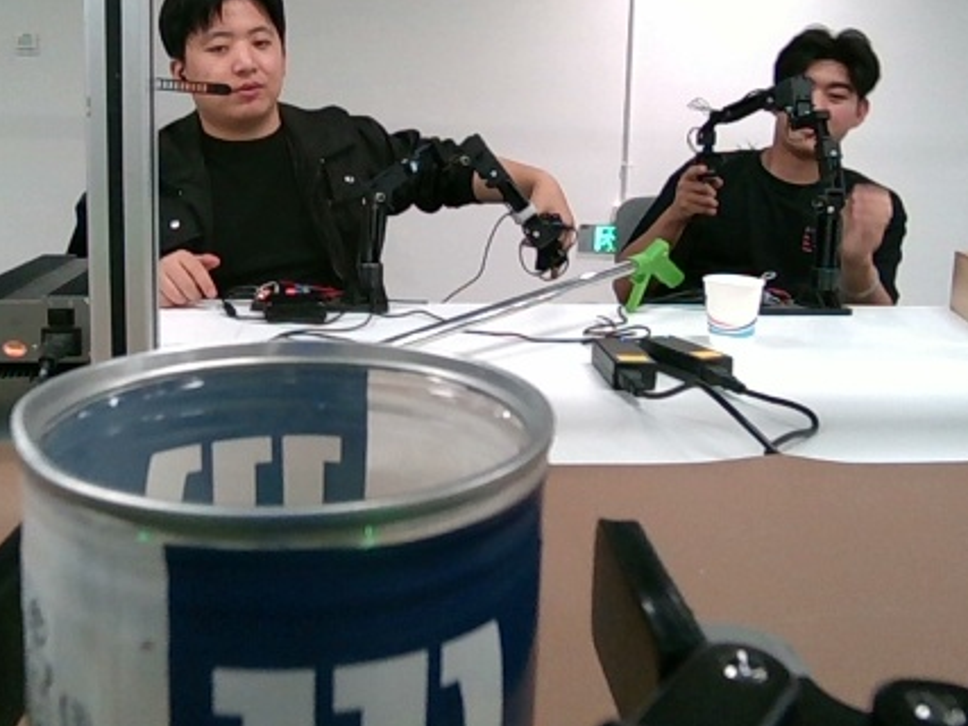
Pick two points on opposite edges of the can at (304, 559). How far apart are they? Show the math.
True span ≈ 6.5 cm
Edges: (21, 559), (540, 559)
Apparent span = 540 − 21 = 519 px
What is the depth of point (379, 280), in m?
1.290
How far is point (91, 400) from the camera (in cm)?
13.5
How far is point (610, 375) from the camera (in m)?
0.909
